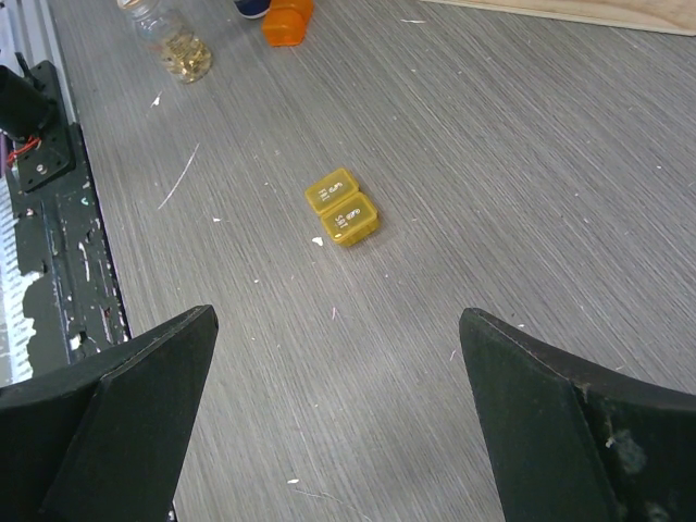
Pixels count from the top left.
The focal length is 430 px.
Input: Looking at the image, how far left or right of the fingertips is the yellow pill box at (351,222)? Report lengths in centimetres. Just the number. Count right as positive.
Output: 1.0
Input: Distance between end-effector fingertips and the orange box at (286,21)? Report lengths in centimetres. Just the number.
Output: 39.4
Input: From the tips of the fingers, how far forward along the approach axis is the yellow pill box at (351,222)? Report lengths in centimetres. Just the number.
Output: 15.6
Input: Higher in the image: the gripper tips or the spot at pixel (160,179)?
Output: the spot at pixel (160,179)
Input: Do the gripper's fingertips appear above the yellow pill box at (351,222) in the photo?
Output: no
